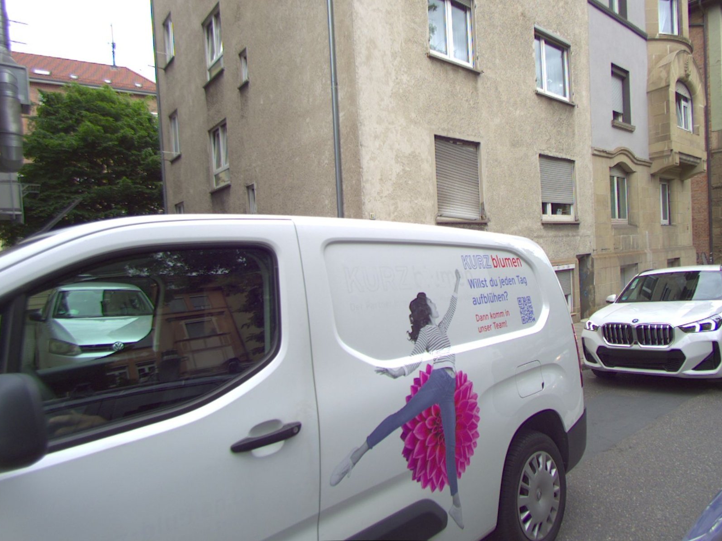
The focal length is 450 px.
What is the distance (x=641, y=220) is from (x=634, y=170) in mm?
1668

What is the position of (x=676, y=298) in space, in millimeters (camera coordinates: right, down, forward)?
(4552, 387, 6300)

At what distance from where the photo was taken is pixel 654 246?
15513mm

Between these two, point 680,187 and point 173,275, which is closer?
point 173,275

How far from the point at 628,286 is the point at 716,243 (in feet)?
64.1

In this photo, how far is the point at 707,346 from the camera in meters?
5.29

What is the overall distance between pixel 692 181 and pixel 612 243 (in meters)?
7.90

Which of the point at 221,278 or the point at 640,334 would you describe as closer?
the point at 221,278

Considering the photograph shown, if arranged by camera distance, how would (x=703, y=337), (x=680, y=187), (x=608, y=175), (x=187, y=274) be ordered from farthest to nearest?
(x=680, y=187), (x=608, y=175), (x=703, y=337), (x=187, y=274)

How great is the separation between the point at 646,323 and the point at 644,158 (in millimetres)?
11512

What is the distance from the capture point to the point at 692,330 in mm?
5351

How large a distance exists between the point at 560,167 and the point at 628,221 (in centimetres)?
473

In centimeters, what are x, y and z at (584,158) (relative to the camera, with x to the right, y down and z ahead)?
(641, -310, 1259)

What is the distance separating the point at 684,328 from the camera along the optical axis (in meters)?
5.41

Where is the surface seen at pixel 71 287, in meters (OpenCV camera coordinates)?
(-0.80, 0.05, 1.28)

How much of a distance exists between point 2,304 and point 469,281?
2329mm

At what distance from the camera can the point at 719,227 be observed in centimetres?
2145

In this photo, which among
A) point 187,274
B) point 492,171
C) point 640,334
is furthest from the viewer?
point 492,171

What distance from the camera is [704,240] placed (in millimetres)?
22072

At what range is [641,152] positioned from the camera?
1486 cm

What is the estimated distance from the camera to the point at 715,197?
846 inches

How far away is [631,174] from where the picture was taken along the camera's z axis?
48.8 feet

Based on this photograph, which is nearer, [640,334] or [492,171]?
[640,334]
